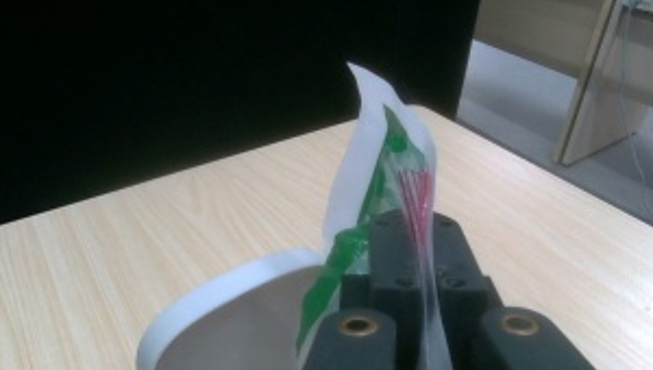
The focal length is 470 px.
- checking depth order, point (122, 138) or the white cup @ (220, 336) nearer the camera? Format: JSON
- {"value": "white cup @ (220, 336)"}
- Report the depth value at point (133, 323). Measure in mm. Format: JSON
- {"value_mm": 355}
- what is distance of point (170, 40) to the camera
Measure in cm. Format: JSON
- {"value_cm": 78.8}
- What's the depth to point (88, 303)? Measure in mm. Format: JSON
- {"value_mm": 371}
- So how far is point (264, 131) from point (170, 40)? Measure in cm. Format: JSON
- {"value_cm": 24.9}
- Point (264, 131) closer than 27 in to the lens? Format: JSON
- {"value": false}
